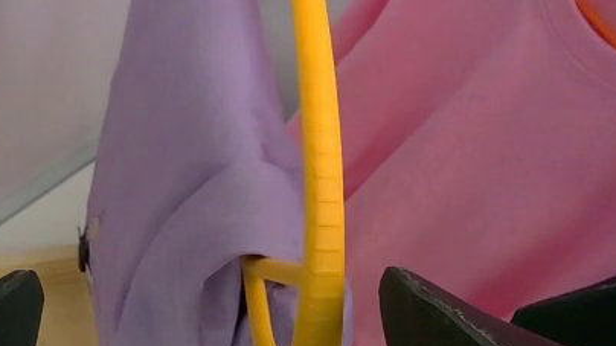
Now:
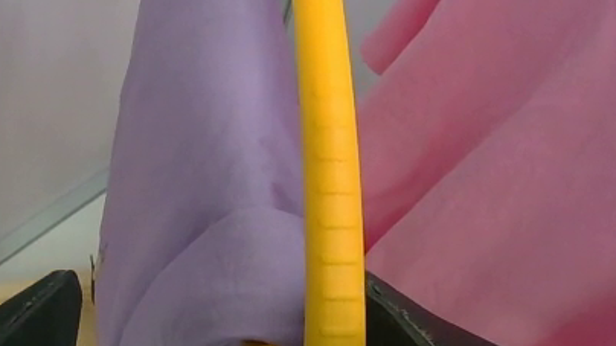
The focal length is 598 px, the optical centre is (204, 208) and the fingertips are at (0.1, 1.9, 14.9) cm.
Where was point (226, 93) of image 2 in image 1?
[221, 72]
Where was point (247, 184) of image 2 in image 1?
[242, 144]
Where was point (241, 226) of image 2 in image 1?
[240, 174]
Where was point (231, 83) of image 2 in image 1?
[224, 63]
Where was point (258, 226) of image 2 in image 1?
[253, 174]
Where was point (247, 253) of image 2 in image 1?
[246, 194]
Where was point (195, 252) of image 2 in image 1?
[200, 196]
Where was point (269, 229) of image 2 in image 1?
[262, 176]
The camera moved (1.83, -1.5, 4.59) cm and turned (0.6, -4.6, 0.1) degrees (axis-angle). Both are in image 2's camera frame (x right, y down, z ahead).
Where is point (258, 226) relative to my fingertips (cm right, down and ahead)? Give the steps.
Match in image 1: (253, 174)
Lens distortion: small
Without the rotation = (253, 174) rotated by (-0.6, 4.6, -0.1) degrees = (302, 180)
Shift in y = 180 − 226 = -46 px
Pixels from centre = 180 − 208 = -28 px
Depth = (focal length × move down − pixels from centre × move ahead) ÷ shift = (598 × (-1.5) − (-28) × 4.59) ÷ (-46) = (-897 − (-128.52)) ÷ (-46) = -768.48 ÷ (-46) = 16.7 cm
Right of the camera = (x − centre x) × depth ÷ focal length = (258 − 204) × 16.7 ÷ 598 = 1.5 cm
Down from the camera = (y − centre y) × depth ÷ focal length = (226 − 208) × 16.7 ÷ 598 = 0.5 cm
From the fingertips = (right, down, depth) − fingertips = (1.5, 0.5, 16.7) − (0.1, 1.9, 14.9) = (1.4, -1.4, 1.8) cm
Between the fingers? no
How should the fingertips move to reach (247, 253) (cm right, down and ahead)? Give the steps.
Match in image 1: (246, 194)
Lens distortion: small
Without the rotation = (246, 194) rotated by (-0.6, 4.6, -0.1) degrees = (295, 200)
Shift in y = 200 − 253 = -53 px
Pixels from centre = 200 − 208 = -8 px
Depth = (focal length × move down − pixels from centre × move ahead) ÷ shift = (598 × (-1.5) − (-8) × 4.59) ÷ (-53) = (-897 − (-36.72)) ÷ (-53) = -860.28 ÷ (-53) = 16.2 cm
Right of the camera = (x − centre x) × depth ÷ focal length = (247 − 204) × 16.2 ÷ 598 = 1.2 cm
Down from the camera = (y − centre y) × depth ÷ focal length = (253 − 208) × 16.2 ÷ 598 = 1.2 cm
From the fingertips = (right, down, depth) − fingertips = (1.2, 1.2, 16.2) − (0.1, 1.9, 14.9) = (1.1, -0.7, 1.3) cm
Between the fingers? maybe
